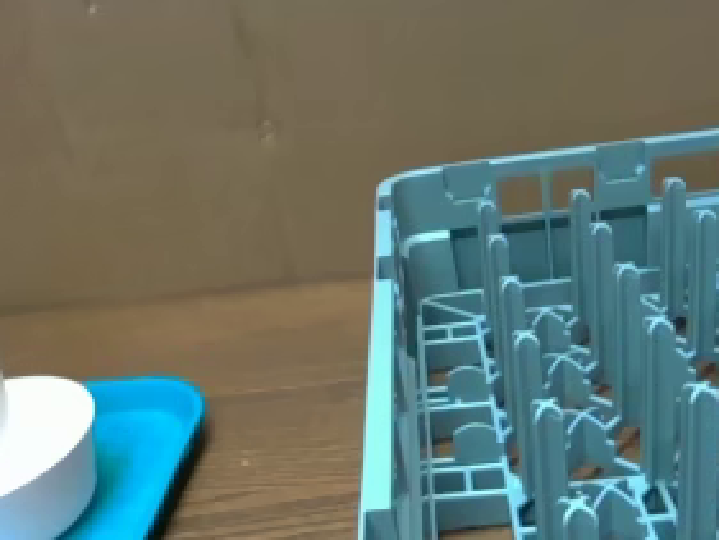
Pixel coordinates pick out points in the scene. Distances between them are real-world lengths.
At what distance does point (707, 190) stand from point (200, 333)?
0.35 metres

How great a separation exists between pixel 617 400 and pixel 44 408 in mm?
287

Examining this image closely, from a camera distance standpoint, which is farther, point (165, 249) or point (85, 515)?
point (165, 249)

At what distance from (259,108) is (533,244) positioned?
0.21 metres

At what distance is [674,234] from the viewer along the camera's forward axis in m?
0.47

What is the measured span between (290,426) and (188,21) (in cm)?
28.8

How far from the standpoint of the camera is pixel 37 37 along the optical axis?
58.9 centimetres

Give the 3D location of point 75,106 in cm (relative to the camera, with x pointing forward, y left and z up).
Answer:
(60.8, 20.5, 11.8)

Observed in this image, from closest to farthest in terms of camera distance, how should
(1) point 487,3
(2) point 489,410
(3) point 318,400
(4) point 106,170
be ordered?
(2) point 489,410 < (3) point 318,400 < (1) point 487,3 < (4) point 106,170

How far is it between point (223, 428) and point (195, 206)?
0.21 m

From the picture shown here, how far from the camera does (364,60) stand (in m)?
0.57

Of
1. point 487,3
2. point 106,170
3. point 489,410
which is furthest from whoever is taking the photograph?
point 106,170

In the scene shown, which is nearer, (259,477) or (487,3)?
(259,477)

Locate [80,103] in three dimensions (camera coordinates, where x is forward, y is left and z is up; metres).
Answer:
(0.607, 0.201, 0.119)

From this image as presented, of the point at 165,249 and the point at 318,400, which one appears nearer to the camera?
the point at 318,400

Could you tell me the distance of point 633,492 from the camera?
13.54 inches

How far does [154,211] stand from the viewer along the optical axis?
63.8 centimetres

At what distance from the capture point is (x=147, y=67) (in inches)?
23.23

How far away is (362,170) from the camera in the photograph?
607 mm

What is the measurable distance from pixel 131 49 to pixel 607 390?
390 millimetres

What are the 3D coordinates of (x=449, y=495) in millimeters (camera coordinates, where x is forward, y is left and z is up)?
(362, -40, -99)

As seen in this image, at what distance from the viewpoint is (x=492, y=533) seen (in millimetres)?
356

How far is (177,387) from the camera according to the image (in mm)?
492
